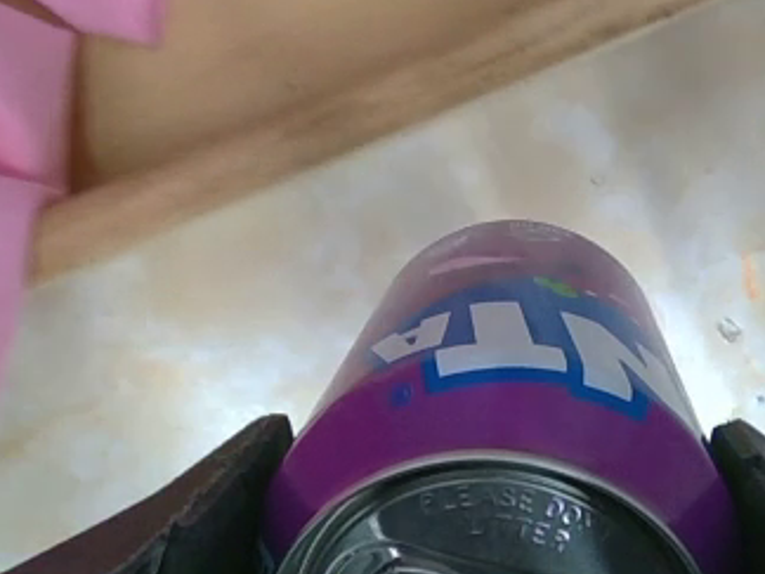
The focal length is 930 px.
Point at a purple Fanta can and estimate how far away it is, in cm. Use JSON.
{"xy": [499, 532], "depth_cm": 10.1}
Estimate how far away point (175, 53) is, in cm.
27.0
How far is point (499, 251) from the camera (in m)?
0.159
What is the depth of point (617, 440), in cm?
10.5
